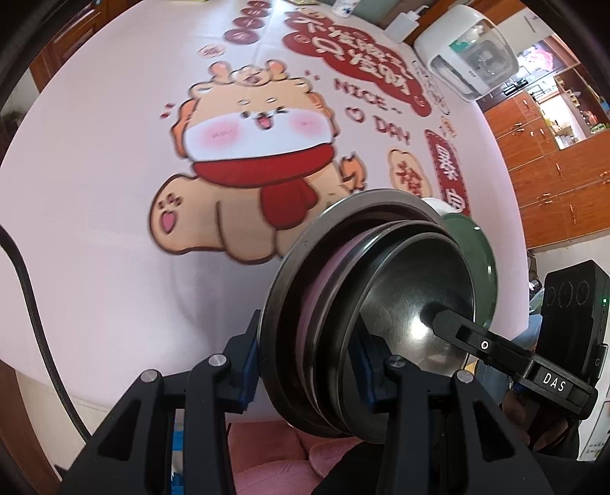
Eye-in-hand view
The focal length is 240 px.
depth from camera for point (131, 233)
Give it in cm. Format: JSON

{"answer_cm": 14.9}

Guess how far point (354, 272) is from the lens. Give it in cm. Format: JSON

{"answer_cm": 8.8}

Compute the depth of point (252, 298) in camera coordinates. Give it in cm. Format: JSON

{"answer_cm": 17.9}

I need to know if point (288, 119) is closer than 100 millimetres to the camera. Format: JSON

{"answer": false}

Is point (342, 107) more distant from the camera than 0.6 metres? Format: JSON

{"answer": false}

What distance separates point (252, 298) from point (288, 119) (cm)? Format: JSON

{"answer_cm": 18.6}

